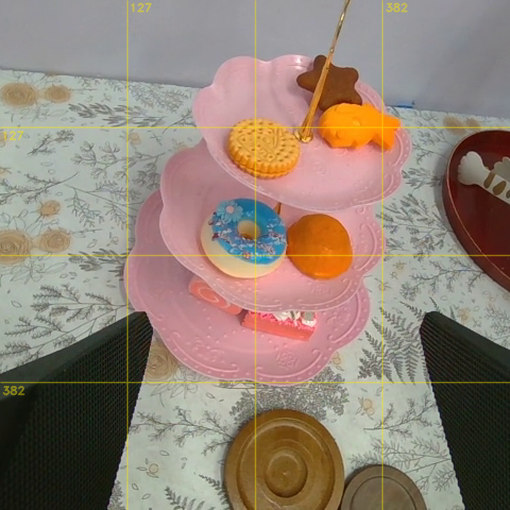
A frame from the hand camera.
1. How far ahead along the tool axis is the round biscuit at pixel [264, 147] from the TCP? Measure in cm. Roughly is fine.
17 cm.
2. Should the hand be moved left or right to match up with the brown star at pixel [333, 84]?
Right.
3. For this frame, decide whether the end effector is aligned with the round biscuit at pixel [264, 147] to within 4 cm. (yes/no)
No.
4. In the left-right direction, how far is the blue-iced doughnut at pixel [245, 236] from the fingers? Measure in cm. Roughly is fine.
4 cm to the left.
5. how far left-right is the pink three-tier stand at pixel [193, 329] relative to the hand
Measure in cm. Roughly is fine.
9 cm to the left.
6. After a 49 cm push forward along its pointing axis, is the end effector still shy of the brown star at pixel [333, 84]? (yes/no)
No.
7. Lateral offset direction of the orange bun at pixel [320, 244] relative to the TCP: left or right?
Right.
